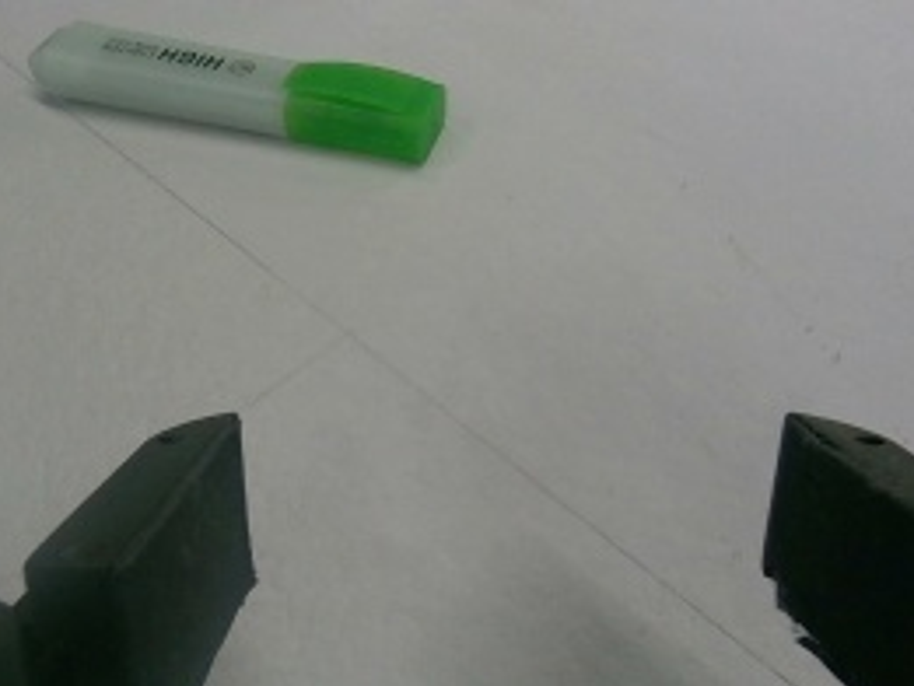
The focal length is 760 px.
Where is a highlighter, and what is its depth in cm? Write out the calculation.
Pixel: (239, 92)
Edges: (34, 50), (444, 125)
Size in pixels = sqrt((444 - 34)**2 + (125 - 50)**2) = 417 px
Real size ~ 12.0 cm
Depth = focal length * real size / size in pixels = 760 * 12.0 / 417 = 21.9 cm
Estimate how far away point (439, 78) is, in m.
0.231
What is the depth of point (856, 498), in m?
0.081
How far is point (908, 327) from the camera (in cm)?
17.4
